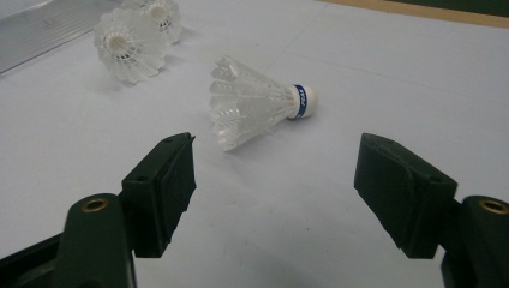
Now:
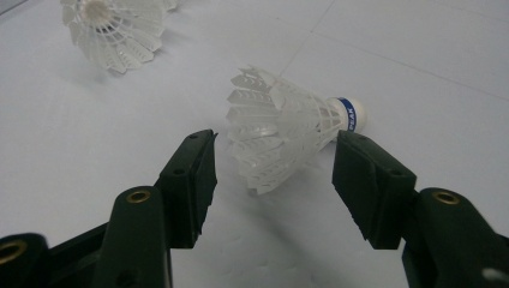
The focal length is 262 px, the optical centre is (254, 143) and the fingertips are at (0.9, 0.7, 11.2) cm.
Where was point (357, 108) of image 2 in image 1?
[308, 92]
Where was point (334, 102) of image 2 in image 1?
[290, 88]
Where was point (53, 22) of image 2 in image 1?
[85, 54]
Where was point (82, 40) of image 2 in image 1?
[105, 60]
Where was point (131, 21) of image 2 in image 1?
[143, 49]
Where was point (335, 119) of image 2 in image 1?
[289, 102]
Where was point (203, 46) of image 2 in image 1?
[197, 64]
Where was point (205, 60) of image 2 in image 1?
[198, 73]
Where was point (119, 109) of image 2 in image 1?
[129, 107]
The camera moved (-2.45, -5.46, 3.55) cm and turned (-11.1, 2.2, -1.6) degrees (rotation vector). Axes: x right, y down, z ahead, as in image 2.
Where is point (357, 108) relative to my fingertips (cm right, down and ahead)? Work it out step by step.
In image 1: (308, 92)
Lens distortion: small
Without the rotation = (308, 92) rotated by (11.1, -2.2, 1.6) degrees = (303, 39)
Parallax in y = 39 − 108 = -69 px
Pixels from centre = 39 − 143 = -104 px
Depth = (focal length × move down − pixels from centre × move ahead) / parallax = (262 × (-5.46) − (-104) × 3.55) / (-69) = (-1430.52 − (-369.2)) / (-69) = -1061.32 / (-69) = 15.4 cm
Right of the camera = (x − centre x) × depth / focal length = (357 − 254) × 15.4 / 262 = 6.1 cm
Down from the camera = (y − centre y) × depth / focal length = (108 − 143) × 15.4 / 262 = -2.1 cm
Offset = (right, down, depth) − fingertips = (6.1, -2.1, 15.4) − (0.9, 0.7, 11.2) = (5.2, -2.8, 4.2) cm
Between the fingers? no
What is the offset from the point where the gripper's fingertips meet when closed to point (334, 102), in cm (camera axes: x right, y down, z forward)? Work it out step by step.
In image 1: (290, 88)
Lens distortion: small
Without the rotation = (290, 88) rotated by (11.1, -2.2, 1.6) degrees = (284, 33)
Parallax in y = 33 − 102 = -69 px
Pixels from centre = 33 − 143 = -110 px
Depth = (focal length × move down − pixels from centre × move ahead) / parallax = (262 × (-5.46) − (-110) × 3.55) / (-69) = (-1430.52 − (-390.5)) / (-69) = -1040.02 / (-69) = 15.1 cm
Right of the camera = (x − centre x) × depth / focal length = (334 − 254) × 15.1 / 262 = 4.6 cm
Down from the camera = (y − centre y) × depth / focal length = (102 − 143) × 15.1 / 262 = -2.4 cm
Offset = (right, down, depth) − fingertips = (4.6, -2.4, 15.1) − (0.9, 0.7, 11.2) = (3.7, -3.1, 3.9) cm
Between the fingers? no
